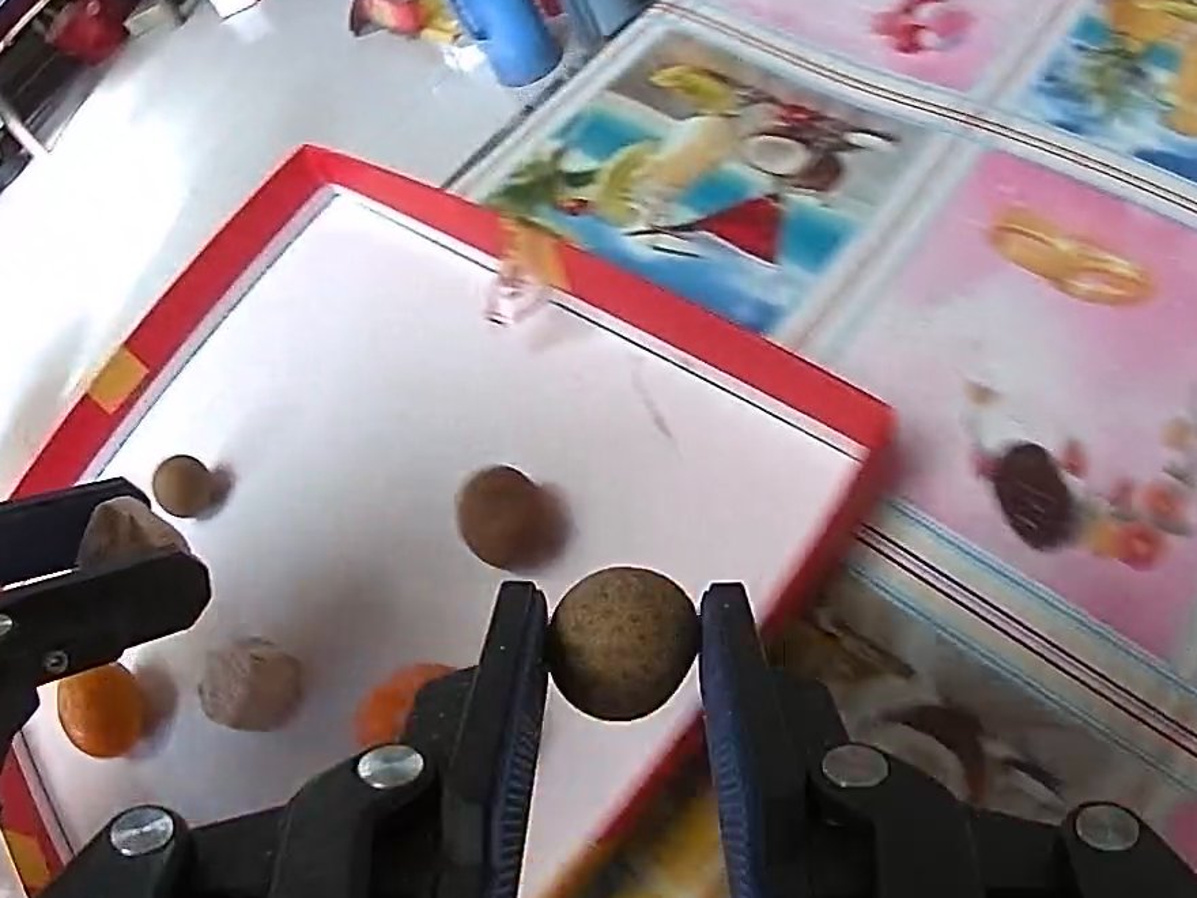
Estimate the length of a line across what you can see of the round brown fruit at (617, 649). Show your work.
True size ≈ 2.3 cm
Endpoints: (585, 714), (656, 572)
Size in pixels = √((656 − 585)² + (714 − 572)²) = 159 px
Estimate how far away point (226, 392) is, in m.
0.293
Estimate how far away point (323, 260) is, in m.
0.315
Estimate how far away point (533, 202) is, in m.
0.301
